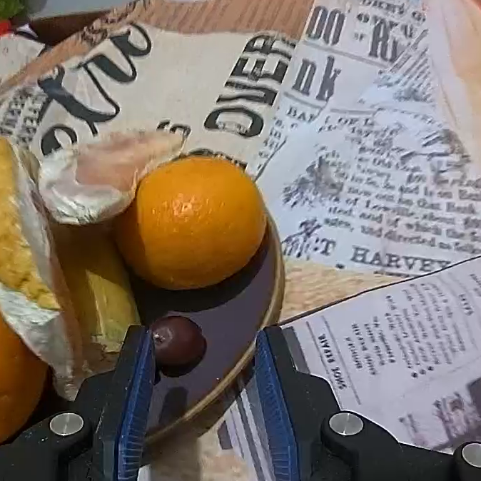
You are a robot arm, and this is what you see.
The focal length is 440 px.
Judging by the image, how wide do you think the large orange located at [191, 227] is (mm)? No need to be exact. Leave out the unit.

58

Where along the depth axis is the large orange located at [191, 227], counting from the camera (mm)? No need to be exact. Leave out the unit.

160

